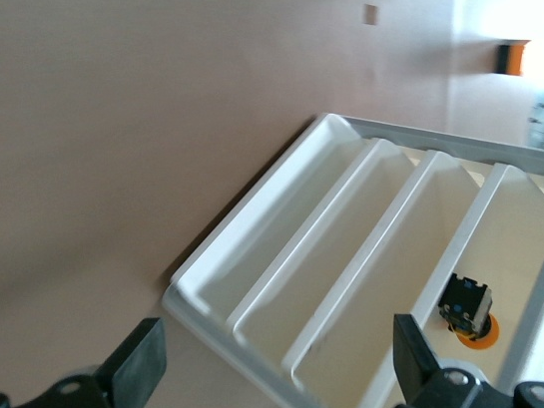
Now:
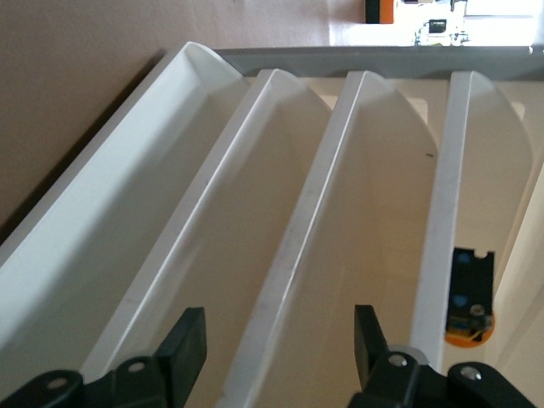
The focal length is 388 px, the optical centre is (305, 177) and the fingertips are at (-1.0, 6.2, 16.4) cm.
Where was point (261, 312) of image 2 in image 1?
[339, 284]
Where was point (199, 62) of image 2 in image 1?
[335, 125]
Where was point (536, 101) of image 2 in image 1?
out of view
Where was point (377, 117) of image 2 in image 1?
[447, 179]
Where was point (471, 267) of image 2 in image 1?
[470, 291]
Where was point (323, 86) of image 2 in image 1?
[412, 153]
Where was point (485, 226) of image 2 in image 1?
[516, 270]
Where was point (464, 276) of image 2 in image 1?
[463, 295]
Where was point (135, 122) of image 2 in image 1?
[290, 162]
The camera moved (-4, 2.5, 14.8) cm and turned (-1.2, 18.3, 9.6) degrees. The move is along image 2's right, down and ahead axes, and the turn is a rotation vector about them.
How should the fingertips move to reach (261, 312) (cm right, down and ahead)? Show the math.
In image 1: (339, 284)
Lens distortion: small
With the camera's turn undone = (339, 284) rotated by (1.2, -18.3, -9.6) degrees = (231, 280)
Disparity in y = 280 - 312 = -32 px
Pixels from centre = 280 - 177 = 103 px
Depth = (focal length * move down - pixels from centre * move ahead) / disparity = (388 * 2.5 - 103 * 14.8) / (-32) = (970 - 1524.4) / (-32) = -554.4 / (-32) = 17.3 cm
Right of the camera = (x - centre x) * depth / focal length = (261 - 305) * 17.3 / 388 = -2.0 cm
Down from the camera = (y - centre y) * depth / focal length = (312 - 177) * 17.3 / 388 = 6.0 cm
From the fingertips = (right, down, depth) - fingertips = (-2.0, 6.0, 17.3) - (-1.0, 6.2, 16.4) = (-1.0, -0.2, 0.9) cm
Between the fingers? maybe
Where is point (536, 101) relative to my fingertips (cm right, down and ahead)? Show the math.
In image 1: out of view, so can't triangulate
Estimated depth ~ 23.9 cm
Right of the camera ~ 14.4 cm
Down from the camera ~ -4.8 cm
From the fingertips = (right, down, depth) - fingertips = (14.4, -4.8, 23.9) - (-1.0, 6.2, 16.4) = (15.4, -11.0, 7.5) cm
Between the fingers? no
